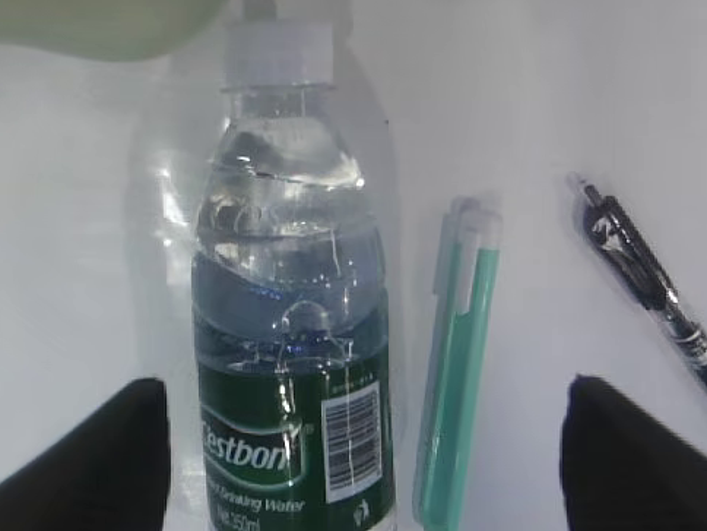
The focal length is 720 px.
Operator: depth from camera for the bottle at x=295, y=398
Tell me briefly.
Robot: Approximately 20.0 centimetres.
Operator: What's the distance to the spot at pixel x=57, y=130 from the camera position? Answer in a sentence.
Robot: Its depth is about 22.4 centimetres.
Operator: depth of the spot at pixel x=2, y=476
Answer in a sentence.
Robot: That's 24.5 centimetres.
Operator: Depth to the spot at pixel x=224, y=223, please. Answer in a sentence.
Robot: I'd estimate 19.8 centimetres.
Operator: Going by depth from the camera, is the spot at pixel x=19, y=492 the nearer one relative to the spot at pixel x=184, y=414? Write 1 for yes and 0 for no.
Robot: 1
